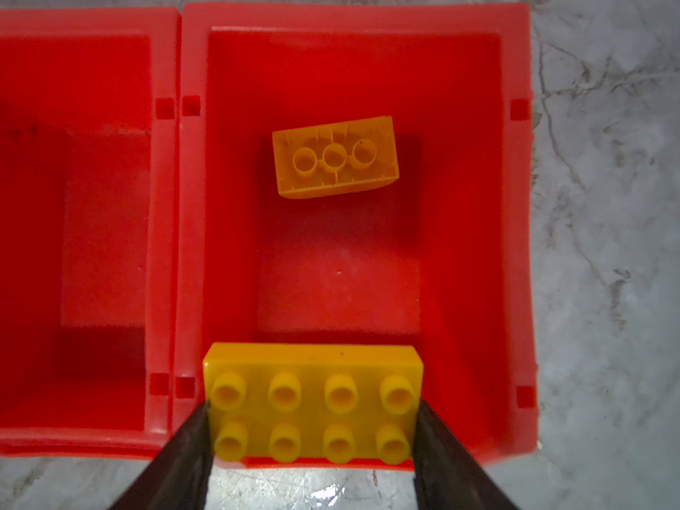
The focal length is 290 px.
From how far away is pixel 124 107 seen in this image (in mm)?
138

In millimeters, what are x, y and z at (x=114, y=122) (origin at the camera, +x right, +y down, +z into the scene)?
(-130, -72, 152)

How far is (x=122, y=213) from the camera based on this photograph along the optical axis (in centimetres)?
16.2

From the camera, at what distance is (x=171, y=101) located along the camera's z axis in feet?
0.31

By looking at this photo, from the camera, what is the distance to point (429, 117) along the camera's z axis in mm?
152

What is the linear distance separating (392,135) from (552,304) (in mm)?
134

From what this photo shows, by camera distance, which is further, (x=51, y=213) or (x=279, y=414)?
(x=51, y=213)

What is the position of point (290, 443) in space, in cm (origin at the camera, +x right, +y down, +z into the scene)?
(-1.5, 5.3, 8.5)

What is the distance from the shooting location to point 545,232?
183 mm

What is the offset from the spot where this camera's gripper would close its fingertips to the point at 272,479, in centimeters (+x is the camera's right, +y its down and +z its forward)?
(-3.1, 7.7, 7.6)

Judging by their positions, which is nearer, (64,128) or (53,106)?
(53,106)

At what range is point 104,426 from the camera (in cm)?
12.3

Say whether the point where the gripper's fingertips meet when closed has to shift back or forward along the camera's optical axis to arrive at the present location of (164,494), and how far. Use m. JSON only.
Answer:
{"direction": "back", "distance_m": 0.034}

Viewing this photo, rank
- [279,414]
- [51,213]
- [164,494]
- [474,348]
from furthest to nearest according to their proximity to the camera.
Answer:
[51,213], [474,348], [279,414], [164,494]

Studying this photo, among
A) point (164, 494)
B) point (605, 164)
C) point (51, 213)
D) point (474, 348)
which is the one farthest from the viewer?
point (605, 164)

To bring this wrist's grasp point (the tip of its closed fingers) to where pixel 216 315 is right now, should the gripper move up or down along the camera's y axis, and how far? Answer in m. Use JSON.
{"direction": "up", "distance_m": 0.028}

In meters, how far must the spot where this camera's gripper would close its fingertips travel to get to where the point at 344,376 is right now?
0.02

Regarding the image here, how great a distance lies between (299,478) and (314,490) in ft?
0.04

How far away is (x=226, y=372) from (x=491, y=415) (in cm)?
9.7

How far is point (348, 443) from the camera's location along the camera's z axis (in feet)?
0.28

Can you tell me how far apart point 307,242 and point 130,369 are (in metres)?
0.13

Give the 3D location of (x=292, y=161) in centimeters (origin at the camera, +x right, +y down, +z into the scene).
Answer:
(-2.5, -4.5, 14.6)

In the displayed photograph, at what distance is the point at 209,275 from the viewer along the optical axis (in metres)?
0.10

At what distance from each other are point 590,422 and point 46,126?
35.1cm

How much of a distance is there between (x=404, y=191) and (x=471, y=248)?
61mm

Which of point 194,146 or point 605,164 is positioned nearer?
point 194,146

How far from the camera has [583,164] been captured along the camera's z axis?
18.5 centimetres
